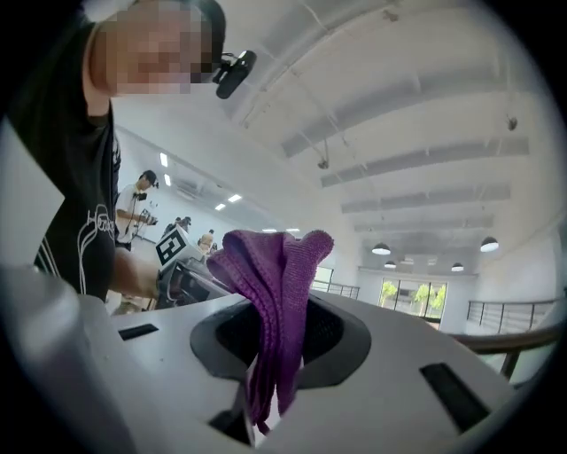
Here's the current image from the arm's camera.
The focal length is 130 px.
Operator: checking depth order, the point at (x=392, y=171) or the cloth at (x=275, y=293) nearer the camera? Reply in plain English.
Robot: Out of the point at (x=392, y=171) and the cloth at (x=275, y=293), closest to the camera is the cloth at (x=275, y=293).
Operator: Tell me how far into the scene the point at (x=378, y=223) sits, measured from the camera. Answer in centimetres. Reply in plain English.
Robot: The z-distance from the camera to the point at (x=378, y=223) is 470.7 centimetres.
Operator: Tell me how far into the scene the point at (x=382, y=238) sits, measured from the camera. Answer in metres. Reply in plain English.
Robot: Measured from the camera, the point at (x=382, y=238) is 5.275 metres away.
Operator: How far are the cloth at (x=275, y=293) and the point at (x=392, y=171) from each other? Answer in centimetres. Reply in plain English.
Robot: Going straight from the cloth at (x=275, y=293) to the point at (x=392, y=171) covers 375.7 centimetres.
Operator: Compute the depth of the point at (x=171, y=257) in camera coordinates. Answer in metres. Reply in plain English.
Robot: Looking through the camera, the point at (x=171, y=257) is about 0.171 metres away.
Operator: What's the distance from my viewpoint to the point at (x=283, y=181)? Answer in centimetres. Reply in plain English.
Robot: The point at (x=283, y=181) has a depth from the camera of 319.4 centimetres.
